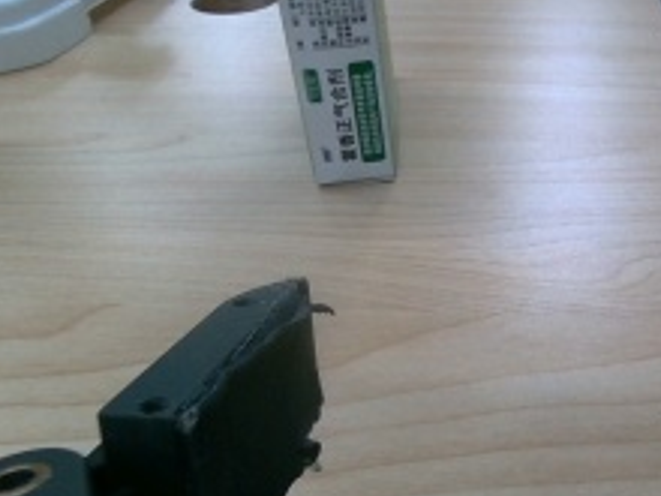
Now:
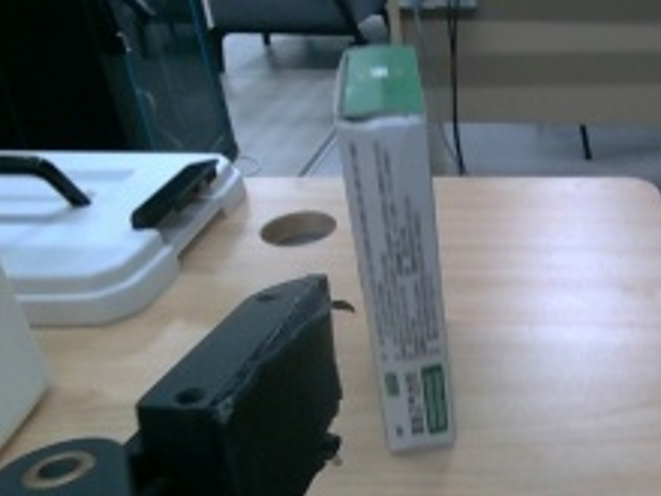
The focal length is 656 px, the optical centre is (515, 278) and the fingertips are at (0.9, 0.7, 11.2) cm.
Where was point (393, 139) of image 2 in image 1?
out of view
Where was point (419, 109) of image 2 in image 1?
out of view
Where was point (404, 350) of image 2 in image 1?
[325, 36]
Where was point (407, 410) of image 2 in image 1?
[333, 125]
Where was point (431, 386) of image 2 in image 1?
[361, 92]
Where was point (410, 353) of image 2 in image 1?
[332, 40]
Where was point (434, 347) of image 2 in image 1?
[361, 35]
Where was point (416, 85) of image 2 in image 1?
out of view
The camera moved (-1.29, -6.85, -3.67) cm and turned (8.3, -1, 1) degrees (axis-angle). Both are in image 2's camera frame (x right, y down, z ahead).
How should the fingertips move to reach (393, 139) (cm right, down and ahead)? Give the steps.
In image 1: out of view, so can't triangulate
Estimated depth: about 19.6 cm
Right of the camera = (x - centre x) * depth / focal length = (393 - 515) * 19.6 / 656 = -3.6 cm
Down from the camera = (y - centre y) * depth / focal length = (139 - 278) * 19.6 / 656 = -4.2 cm
Offset = (right, down, depth) - fingertips = (-3.6, -4.2, 19.6) - (0.9, 0.7, 11.2) = (-4.5, -4.9, 8.4) cm
Is that point where the fingertips would close? no
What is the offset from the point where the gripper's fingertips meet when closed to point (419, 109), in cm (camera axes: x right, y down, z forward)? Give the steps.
In image 1: out of view, so can't triangulate
Estimated depth: about 19.7 cm
Right of the camera = (x - centre x) * depth / focal length = (419 - 515) * 19.7 / 656 = -2.9 cm
Down from the camera = (y - centre y) * depth / focal length = (109 - 278) * 19.7 / 656 = -5.1 cm
Offset = (right, down, depth) - fingertips = (-2.9, -5.1, 19.7) - (0.9, 0.7, 11.2) = (-3.8, -5.8, 8.5) cm
Is that point where the fingertips would close? no
